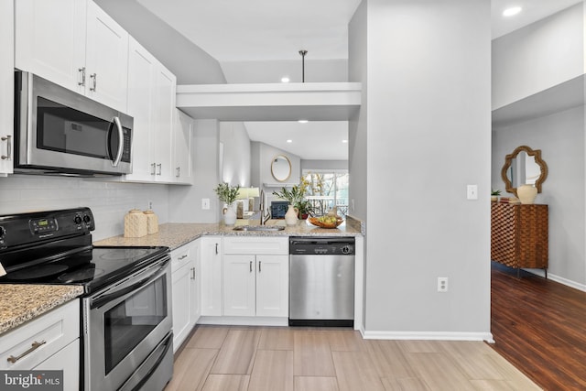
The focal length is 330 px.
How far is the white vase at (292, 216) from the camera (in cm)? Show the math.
Opposite edges: (291, 204), (291, 226)
Actual size: about 21.8 cm
Apparent size = 226 - 204 = 22 px
Distance = focal length * actual size / apparent size = 330 * 21.8 / 22 = 327.0 cm
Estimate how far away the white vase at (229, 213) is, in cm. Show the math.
Opposite edges: (232, 203), (232, 225)
Actual size: about 22.9 cm
Apparent size = 225 - 203 = 22 px
Distance = focal length * actual size / apparent size = 330 * 22.9 / 22 = 343.5 cm
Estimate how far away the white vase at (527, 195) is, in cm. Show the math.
Opposite edges: (516, 193), (537, 193)
Actual size: about 28.5 cm
Apparent size = 537 - 516 = 21 px
Distance = focal length * actual size / apparent size = 330 * 28.5 / 21 = 447.9 cm
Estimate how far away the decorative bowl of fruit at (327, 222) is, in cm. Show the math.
Opposite edges: (308, 221), (343, 221)
Actual size: about 33.1 cm
Apparent size = 343 - 308 = 35 px
Distance = focal length * actual size / apparent size = 330 * 33.1 / 35 = 312.1 cm
